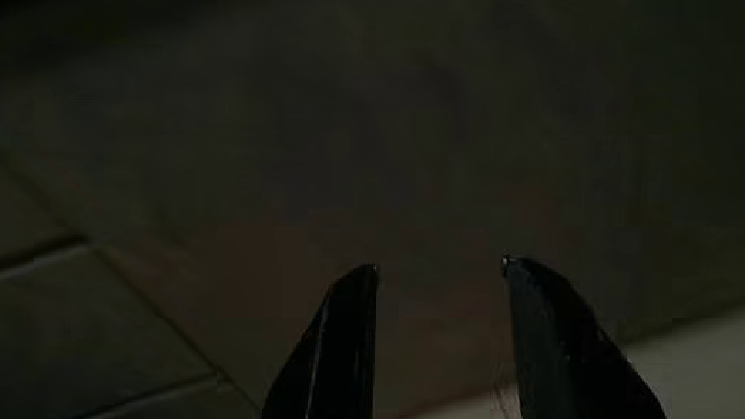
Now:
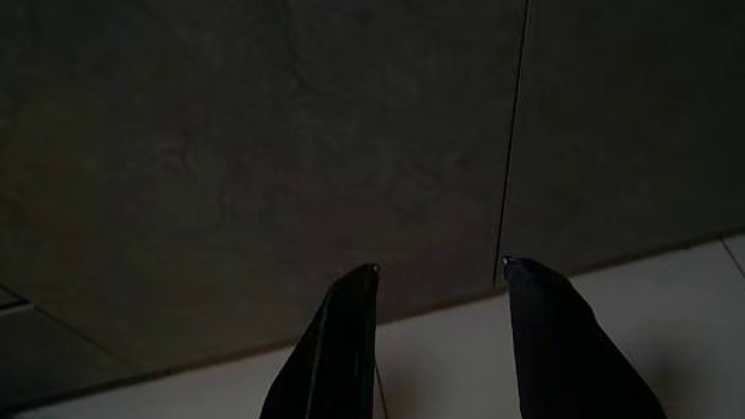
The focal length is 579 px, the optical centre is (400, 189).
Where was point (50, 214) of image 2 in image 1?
[250, 289]
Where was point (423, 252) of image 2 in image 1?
hidden
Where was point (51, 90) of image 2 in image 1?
[274, 181]
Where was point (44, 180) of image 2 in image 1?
[253, 258]
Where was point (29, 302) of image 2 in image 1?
[216, 375]
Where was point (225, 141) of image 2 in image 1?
[395, 214]
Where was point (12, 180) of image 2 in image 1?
[228, 260]
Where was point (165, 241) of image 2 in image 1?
hidden
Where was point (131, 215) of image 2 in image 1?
[312, 286]
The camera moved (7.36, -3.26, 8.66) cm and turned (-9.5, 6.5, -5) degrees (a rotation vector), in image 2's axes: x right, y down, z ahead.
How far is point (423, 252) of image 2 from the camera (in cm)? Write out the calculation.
Match in image 1: hidden, so can't triangulate
Estimated depth ≈ 68.5 cm
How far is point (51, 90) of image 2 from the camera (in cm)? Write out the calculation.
Match in image 1: (274, 181)
Lens distortion: small
Corrected for the turn = (274, 181) rotated by (9.5, -6.5, 5) degrees = (206, 67)
Shift in x = 206 − 51 = 155 px
Pixels from centre = 206 − 400 = -194 px
Depth = (focal length × move right − pixels from centre × move ahead) ÷ shift = (579 × 7.36 − (-194) × 8.66) ÷ 155 = (4261.44 − (-1680.04)) ÷ 155 = 5941.48 ÷ 155 = 38.3 cm
